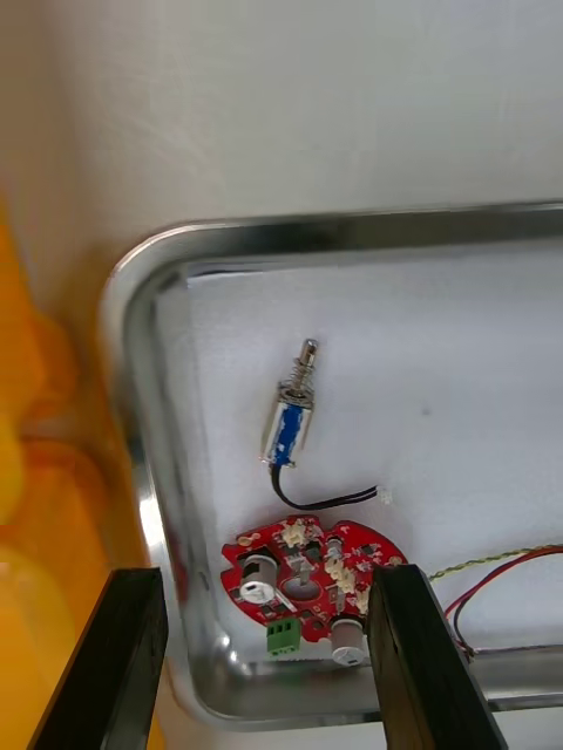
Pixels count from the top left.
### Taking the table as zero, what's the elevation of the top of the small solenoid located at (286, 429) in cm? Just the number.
1.6

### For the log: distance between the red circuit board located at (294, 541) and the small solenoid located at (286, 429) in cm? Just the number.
5.7

